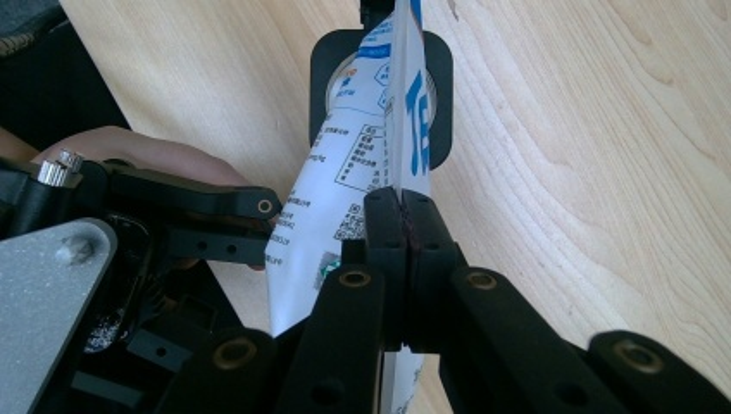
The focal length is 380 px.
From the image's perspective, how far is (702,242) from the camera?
27.6 cm

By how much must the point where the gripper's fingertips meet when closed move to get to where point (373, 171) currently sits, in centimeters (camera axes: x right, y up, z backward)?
(-0.6, 2.0, -3.3)

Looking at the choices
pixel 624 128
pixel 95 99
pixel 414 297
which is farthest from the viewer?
pixel 95 99

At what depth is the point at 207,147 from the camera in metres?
0.275

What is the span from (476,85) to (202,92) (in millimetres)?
201

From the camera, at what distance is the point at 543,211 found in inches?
10.84

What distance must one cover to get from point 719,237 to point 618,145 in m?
0.102

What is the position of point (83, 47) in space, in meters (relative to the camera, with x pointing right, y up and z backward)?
(-0.220, 0.125, -0.290)

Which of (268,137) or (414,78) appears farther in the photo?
(268,137)

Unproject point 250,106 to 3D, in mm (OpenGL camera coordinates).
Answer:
(-84, 74, -274)

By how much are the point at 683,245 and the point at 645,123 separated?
9.5 cm

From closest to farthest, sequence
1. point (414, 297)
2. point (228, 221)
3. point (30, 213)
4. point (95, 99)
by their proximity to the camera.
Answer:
1. point (414, 297)
2. point (30, 213)
3. point (228, 221)
4. point (95, 99)

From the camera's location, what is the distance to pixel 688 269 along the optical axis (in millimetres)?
276

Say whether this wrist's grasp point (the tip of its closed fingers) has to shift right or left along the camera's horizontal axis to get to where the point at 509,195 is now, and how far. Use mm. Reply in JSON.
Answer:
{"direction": "right", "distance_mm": 97}

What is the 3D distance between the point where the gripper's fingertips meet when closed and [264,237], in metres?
0.075

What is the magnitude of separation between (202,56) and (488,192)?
233 mm

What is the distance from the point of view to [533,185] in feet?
0.902

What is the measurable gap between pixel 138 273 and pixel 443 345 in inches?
4.40

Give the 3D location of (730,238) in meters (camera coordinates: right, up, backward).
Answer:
(0.270, -0.024, -0.276)

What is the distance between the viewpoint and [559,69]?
0.897 feet

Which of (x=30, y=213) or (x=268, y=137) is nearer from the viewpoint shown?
(x=30, y=213)

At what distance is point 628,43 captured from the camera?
273 millimetres

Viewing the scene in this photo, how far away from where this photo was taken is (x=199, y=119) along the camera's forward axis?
27.5 centimetres

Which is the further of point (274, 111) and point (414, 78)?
point (274, 111)

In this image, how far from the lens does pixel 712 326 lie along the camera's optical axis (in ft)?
0.909

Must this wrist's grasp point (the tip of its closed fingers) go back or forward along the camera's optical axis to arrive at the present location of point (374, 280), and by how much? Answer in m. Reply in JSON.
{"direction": "back", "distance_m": 0.039}

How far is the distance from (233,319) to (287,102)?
0.173m
